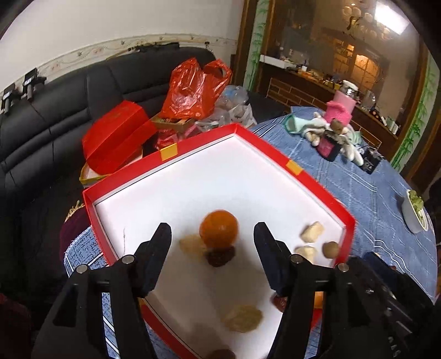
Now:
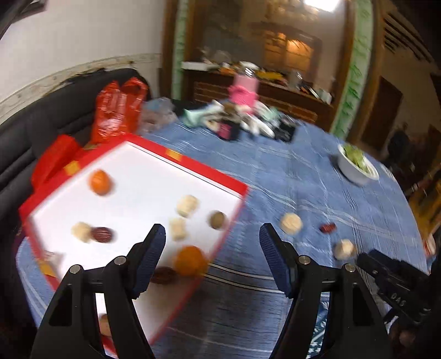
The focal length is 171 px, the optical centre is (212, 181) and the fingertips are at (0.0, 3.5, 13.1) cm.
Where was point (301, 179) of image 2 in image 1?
[380, 217]
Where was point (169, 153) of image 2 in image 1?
[288, 163]
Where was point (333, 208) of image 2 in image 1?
[396, 251]
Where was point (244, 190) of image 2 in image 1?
[352, 223]
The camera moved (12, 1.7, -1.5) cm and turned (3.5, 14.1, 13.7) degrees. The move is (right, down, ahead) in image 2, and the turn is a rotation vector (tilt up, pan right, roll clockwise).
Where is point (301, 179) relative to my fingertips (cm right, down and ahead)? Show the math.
In image 1: (380, 217)
Lens distortion: too large to triangulate
Depth by eye ~ 31.1 cm
Right of the camera ~ 18.0 cm
Down from the camera ~ -0.3 cm
Offset = (right, down, depth) - fingertips = (18.0, -0.3, 31.1) - (0.0, 3.5, 13.1) = (18.0, -3.8, 18.0) cm
Between the fingers? no
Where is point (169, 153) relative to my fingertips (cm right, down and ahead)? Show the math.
In image 1: (288, 163)
Lens distortion: too large to triangulate
Depth by eye ~ 28.1 cm
Right of the camera ~ -7.3 cm
Down from the camera ~ -4.8 cm
Offset = (right, down, depth) - fingertips = (-7.3, -4.8, 28.1) - (0.0, 3.5, 13.1) = (-7.3, -8.3, 15.0) cm
Between the fingers? no
